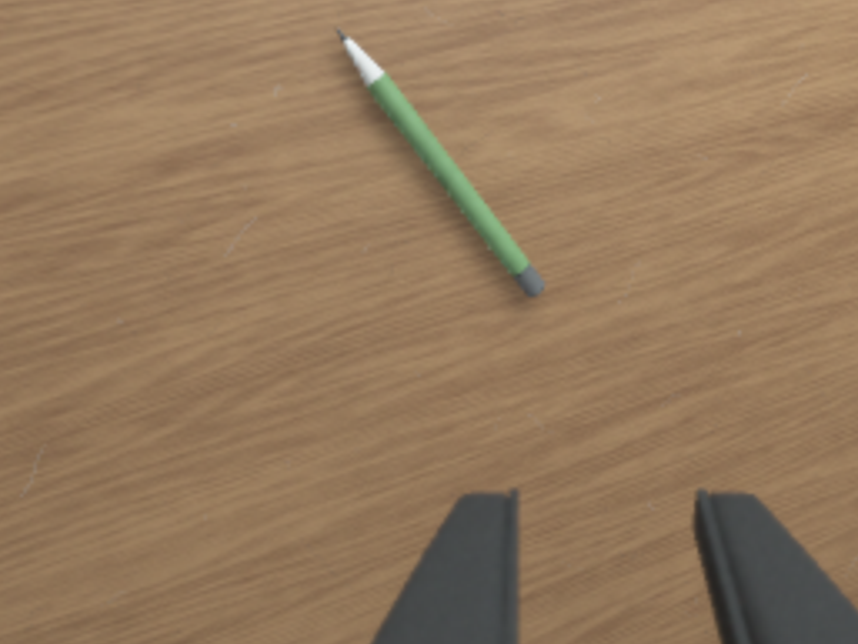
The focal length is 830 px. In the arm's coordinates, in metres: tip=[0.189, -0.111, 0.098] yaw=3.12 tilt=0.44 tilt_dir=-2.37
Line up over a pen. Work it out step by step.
Pen: pixel (445, 168)
Where the gripper would land: (400, 303)
Error right in the image ≈ 0.013 m
Error up in the image ≈ 0.040 m
Image right, in the arm's axes = (cos(yaw), sin(yaw)) = (cos(3.12), sin(3.12)) = (-1.000, 0.022)
Image up, in the arm's axes = (-sin(yaw), cos(yaw)) = (-0.022, -1.000)
Move = error right × image right + error up × image up = 0.013 × (-1.000, 0.022) + 0.040 × (-0.022, -1.000) = (-0.014, -0.040) m
Goal = tip + move = (0.189, -0.111) + (-0.014, -0.040) = (0.175, -0.151) m
Distance to move = √((-0.014)² + (-0.040)²) = 0.042 m
Lined up before the move (within 0.02 m)? 0.042 ≥ 0.02, so no
